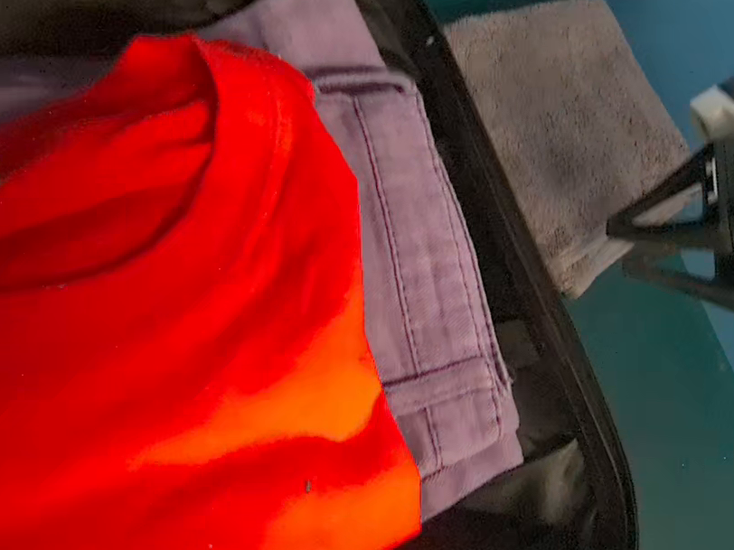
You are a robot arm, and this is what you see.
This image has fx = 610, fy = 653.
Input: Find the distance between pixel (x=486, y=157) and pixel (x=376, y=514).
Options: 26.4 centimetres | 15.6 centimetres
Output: 15.6 centimetres
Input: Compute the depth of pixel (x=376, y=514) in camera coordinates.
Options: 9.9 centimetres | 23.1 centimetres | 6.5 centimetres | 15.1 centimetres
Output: 23.1 centimetres
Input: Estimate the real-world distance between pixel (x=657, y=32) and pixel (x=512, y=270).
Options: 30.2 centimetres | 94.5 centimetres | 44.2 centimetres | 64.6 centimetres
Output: 44.2 centimetres
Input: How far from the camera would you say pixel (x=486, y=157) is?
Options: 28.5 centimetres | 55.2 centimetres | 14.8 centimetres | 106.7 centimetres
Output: 28.5 centimetres
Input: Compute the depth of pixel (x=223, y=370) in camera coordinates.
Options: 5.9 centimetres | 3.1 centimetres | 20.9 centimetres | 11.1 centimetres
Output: 20.9 centimetres
